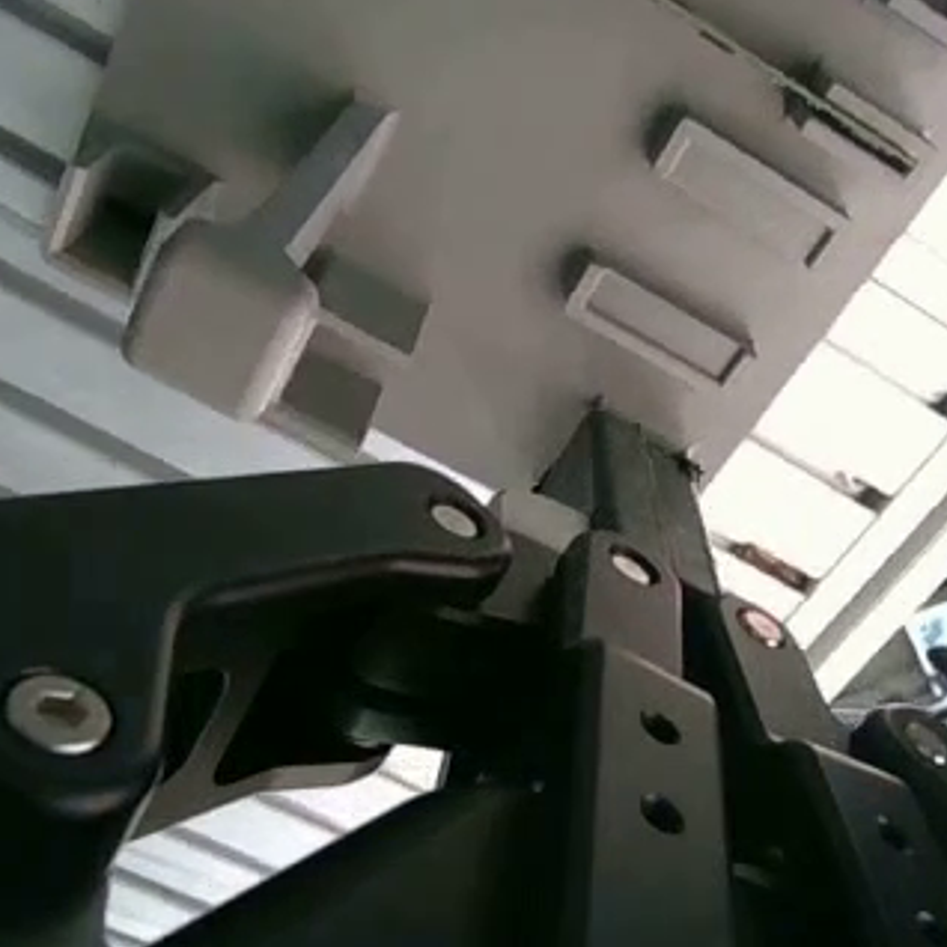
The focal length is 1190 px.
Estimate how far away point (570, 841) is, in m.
0.080
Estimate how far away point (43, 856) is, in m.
0.070
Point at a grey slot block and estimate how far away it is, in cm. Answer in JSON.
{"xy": [701, 165], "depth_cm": 32.4}
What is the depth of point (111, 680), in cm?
7.8
